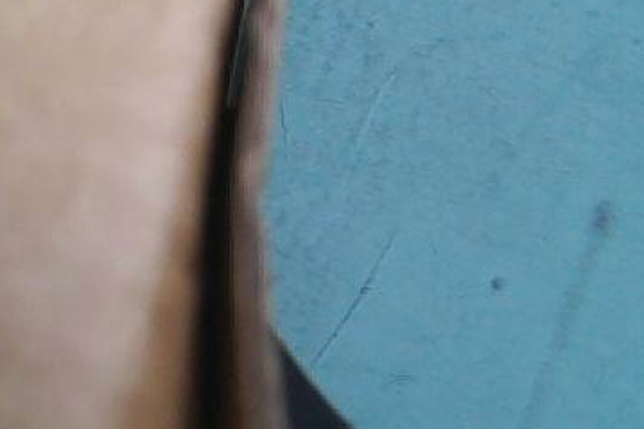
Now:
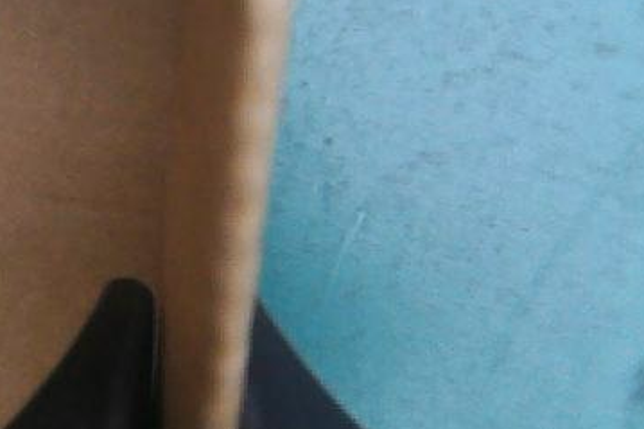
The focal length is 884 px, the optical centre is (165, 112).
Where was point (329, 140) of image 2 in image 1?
[371, 24]
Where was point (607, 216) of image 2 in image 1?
[575, 94]
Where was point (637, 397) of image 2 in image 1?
[596, 226]
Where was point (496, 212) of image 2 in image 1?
[492, 84]
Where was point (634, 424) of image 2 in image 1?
[594, 247]
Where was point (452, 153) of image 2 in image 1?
[462, 41]
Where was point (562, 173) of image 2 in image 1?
[542, 62]
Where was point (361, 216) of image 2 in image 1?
[392, 78]
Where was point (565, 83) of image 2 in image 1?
[546, 1]
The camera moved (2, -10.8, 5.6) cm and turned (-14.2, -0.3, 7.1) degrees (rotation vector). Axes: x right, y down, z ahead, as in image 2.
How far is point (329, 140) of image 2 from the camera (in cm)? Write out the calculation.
Same point in image 1: (371, 24)
Lens distortion: small
With the camera's turn undone = (371, 24) rotated by (14.2, 0.3, -7.1) degrees = (361, -235)
Disparity in y = -235 - 140 = -375 px
Pixels from centre = -235 - 112 = -347 px
Depth = (focal length × move down - pixels from centre × move ahead) / disparity = (884 × (-10.8) - (-347) × 5.6) / (-375) = (-9547.2 - (-1943.2)) / (-375) = -7604 / (-375) = 20.3 cm
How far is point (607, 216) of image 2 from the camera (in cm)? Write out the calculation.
Same point in image 1: (575, 94)
Lens distortion: small
With the camera's turn undone = (575, 94) rotated by (14.2, 0.3, -7.1) degrees = (579, -185)
Disparity in y = -185 - 216 = -401 px
Pixels from centre = -185 - 112 = -297 px
Depth = (focal length × move down - pixels from centre × move ahead) / disparity = (884 × (-10.8) - (-297) × 5.6) / (-401) = (-9547.2 - (-1663.2)) / (-401) = -7884 / (-401) = 19.7 cm
